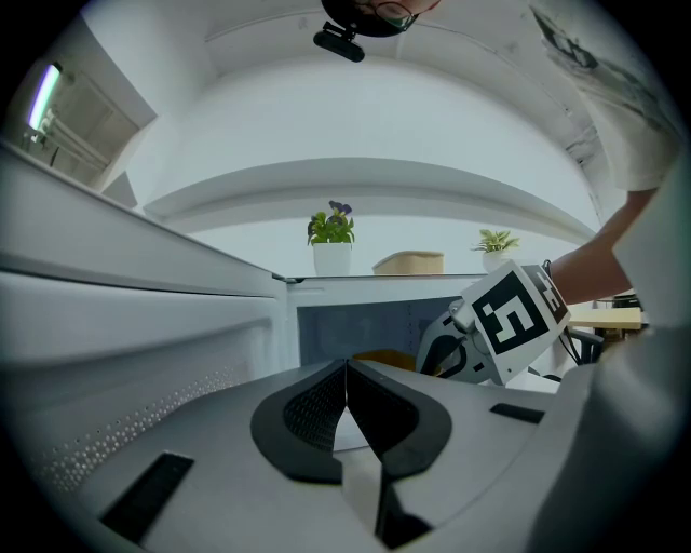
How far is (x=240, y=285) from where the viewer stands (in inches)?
3.43

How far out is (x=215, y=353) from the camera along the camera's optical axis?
7.1 cm

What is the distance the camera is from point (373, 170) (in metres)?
0.586

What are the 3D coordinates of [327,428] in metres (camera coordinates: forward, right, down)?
(0.078, -0.010, 0.093)

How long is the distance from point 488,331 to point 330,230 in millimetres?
287

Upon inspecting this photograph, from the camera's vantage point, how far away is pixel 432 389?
6.2 cm

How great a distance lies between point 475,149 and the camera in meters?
0.566

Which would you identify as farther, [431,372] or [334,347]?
[334,347]

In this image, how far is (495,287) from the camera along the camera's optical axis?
0.369 feet

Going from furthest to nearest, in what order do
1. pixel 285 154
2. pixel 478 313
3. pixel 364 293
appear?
pixel 285 154
pixel 364 293
pixel 478 313

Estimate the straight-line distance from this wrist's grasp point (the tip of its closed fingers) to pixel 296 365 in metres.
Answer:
0.103

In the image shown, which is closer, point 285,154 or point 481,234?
point 481,234

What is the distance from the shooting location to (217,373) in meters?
0.070

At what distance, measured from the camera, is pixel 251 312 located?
0.319 feet

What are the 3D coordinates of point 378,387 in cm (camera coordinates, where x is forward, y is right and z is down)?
(7.1, 1.7, 5.5)

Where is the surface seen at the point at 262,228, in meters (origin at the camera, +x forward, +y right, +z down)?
(0.653, -0.356, -0.213)

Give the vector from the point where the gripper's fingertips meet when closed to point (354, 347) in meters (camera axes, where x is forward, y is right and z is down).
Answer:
(0.334, 0.022, 0.149)

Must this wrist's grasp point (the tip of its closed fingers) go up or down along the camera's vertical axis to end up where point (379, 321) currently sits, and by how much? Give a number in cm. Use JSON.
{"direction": "down", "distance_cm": 7.4}

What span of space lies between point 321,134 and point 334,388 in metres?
0.792

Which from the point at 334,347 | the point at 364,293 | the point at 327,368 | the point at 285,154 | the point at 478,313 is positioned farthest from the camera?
the point at 285,154

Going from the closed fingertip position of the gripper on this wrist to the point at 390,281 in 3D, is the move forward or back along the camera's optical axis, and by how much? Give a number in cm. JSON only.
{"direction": "forward", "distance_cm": 9.2}

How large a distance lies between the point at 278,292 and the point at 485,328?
0.625ft

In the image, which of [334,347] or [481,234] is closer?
[481,234]

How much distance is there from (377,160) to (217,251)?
0.661 m

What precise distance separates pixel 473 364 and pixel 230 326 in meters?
0.230

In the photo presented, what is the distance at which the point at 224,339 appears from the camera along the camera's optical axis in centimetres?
7.9

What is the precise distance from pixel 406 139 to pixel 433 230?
41.6 centimetres
